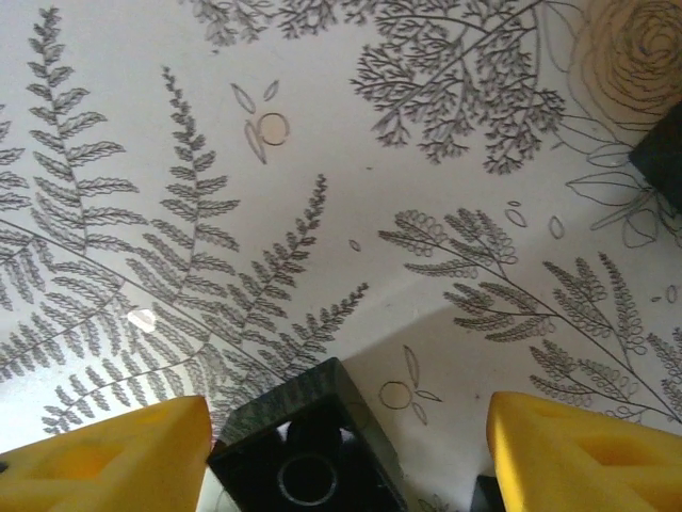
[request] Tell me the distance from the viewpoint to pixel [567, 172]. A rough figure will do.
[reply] 4 inches
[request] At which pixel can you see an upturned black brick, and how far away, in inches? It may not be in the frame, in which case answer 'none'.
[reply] [309, 453], 3 inches
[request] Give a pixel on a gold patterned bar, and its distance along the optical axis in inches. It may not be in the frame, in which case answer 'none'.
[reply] none
